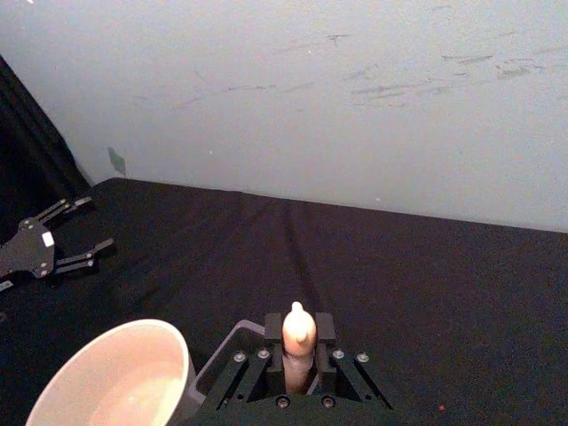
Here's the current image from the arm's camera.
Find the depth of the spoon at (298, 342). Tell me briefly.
Roughly 0.143m.
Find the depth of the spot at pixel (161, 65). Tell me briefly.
Roughly 0.522m.
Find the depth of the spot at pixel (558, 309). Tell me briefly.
Roughly 0.287m.
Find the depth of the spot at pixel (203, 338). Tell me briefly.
Roughly 0.368m.
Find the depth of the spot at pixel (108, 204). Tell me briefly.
Roughly 0.727m.
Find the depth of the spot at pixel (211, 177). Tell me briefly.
Roughly 0.635m.
